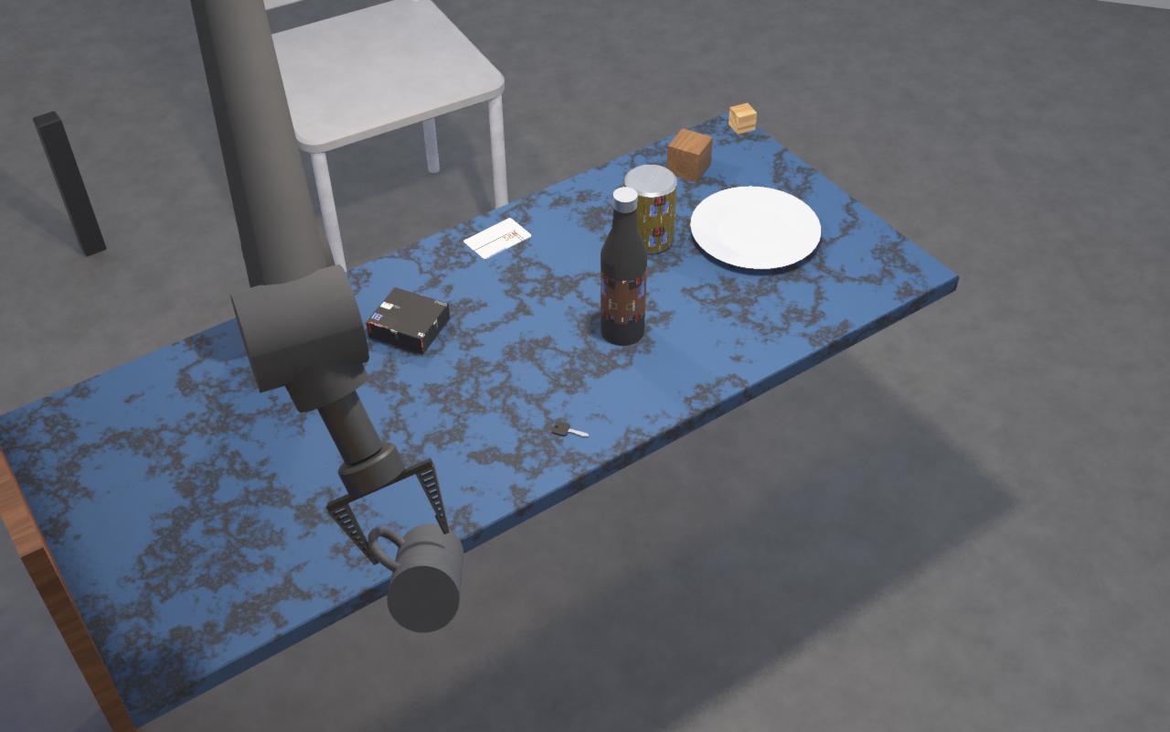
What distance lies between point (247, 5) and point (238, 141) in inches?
6.62

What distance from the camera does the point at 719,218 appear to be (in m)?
1.90

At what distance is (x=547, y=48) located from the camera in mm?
3497

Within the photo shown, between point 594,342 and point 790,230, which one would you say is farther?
point 790,230

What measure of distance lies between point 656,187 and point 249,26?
0.66 meters

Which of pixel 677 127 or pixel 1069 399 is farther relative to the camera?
pixel 677 127

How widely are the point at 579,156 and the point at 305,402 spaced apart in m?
2.06

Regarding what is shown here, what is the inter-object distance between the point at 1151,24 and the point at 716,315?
2457 mm

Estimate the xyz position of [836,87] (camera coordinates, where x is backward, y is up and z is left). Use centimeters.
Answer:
(-335.7, 73.1, -66.2)

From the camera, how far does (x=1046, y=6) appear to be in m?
3.64

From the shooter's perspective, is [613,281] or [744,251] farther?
[744,251]

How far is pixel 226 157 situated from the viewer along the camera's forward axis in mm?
1250

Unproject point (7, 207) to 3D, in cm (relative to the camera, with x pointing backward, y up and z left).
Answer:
(-302.0, 37.5, 136.5)

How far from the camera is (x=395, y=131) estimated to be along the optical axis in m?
3.23

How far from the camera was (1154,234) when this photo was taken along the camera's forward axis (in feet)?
9.59

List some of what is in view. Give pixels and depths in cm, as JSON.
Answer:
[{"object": "box", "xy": [408, 320], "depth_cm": 170.9}, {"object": "cube", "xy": [742, 118], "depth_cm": 203.7}]

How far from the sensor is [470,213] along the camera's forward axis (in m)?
2.99

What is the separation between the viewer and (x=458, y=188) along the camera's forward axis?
3.06 m
